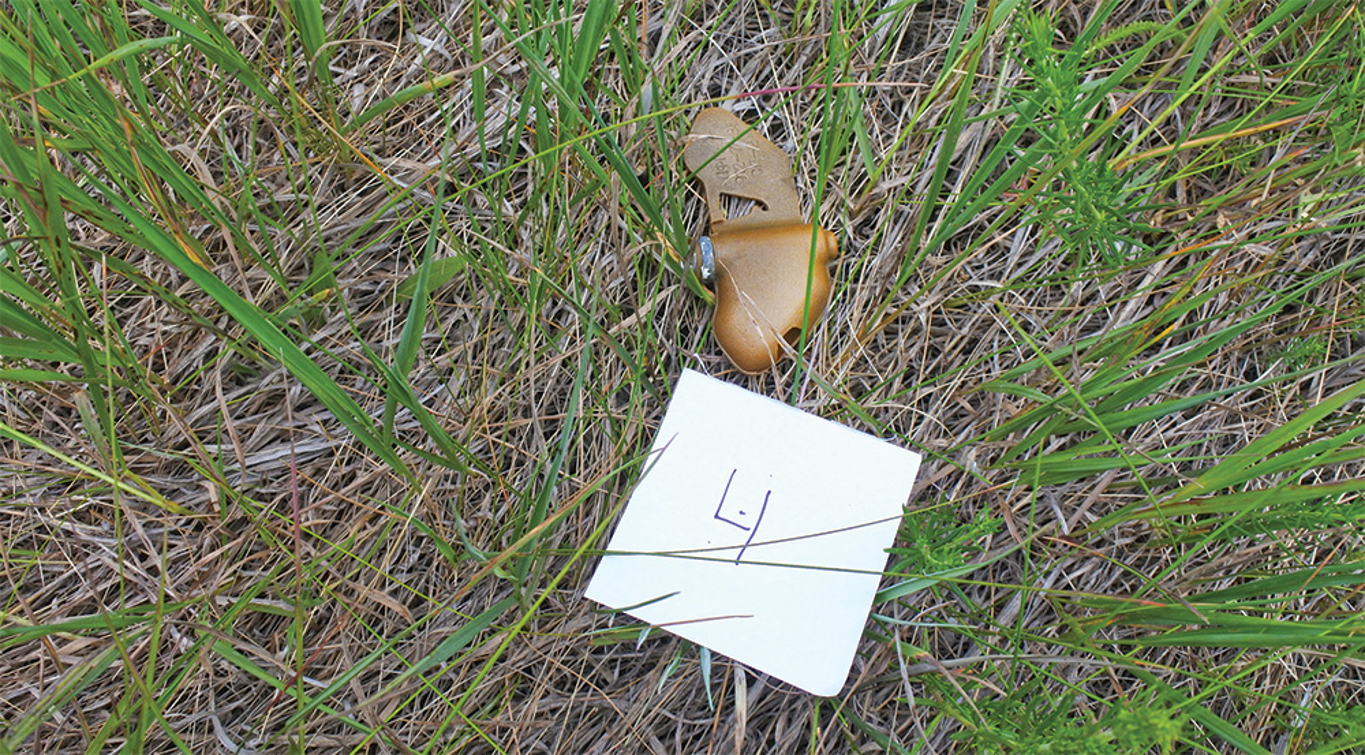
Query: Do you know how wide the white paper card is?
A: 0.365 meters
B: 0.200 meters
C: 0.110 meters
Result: C: 0.110 meters
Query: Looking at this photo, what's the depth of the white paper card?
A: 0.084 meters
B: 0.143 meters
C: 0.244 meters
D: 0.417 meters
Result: D: 0.417 meters
